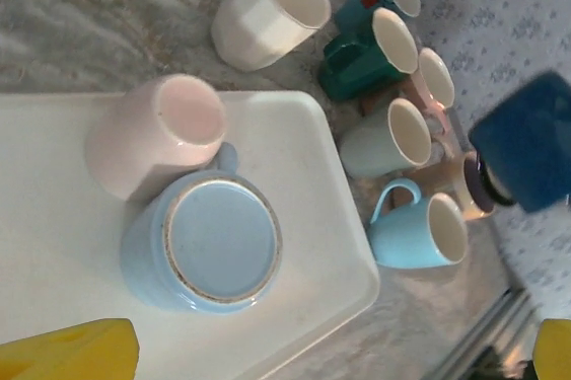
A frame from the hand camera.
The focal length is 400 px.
> Which is horizontally closer to the left edge of the image, the pale pink mug at <163, 131> or the dark blue mug at <546, 144>?
the pale pink mug
> With pixel x growing to the right, is the gripper's x-coordinate larger or smaller than the dark blue mug at <546, 144>'s in the camera image?
smaller
> If the arm slides the pale pink mug at <163, 131> to the right in the image, does that move it toward or away from the light blue mug at <422, 233>?
toward
> If the two objects were actually the same size, which would look bigger in the image, the dark blue mug at <546, 144> or the light blue mug at <422, 233>?
the dark blue mug
> To separate the light blue mug at <422, 233> from the gripper, is it good advice to move the light blue mug at <422, 233> toward the camera image's left?
no
> If an editor dragged the two together until they overlapped, respecting occlusion by depth, which of the pale pink mug at <163, 131> or the light blue mug at <422, 233> would stay fully visible?
the pale pink mug
